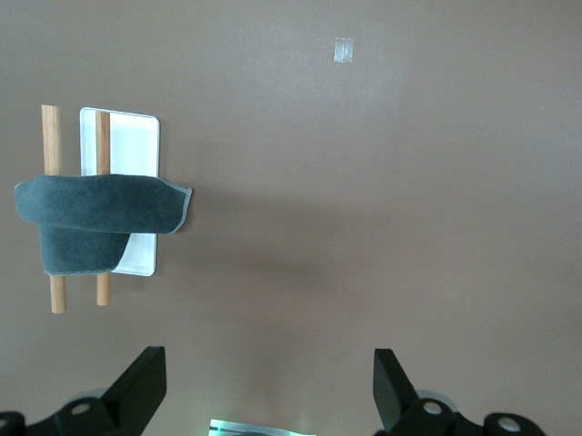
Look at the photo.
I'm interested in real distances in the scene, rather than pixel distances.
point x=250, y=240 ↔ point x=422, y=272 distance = 27.5 cm
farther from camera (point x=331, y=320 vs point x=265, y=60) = point x=331, y=320
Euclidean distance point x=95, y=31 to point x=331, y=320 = 53.4 cm
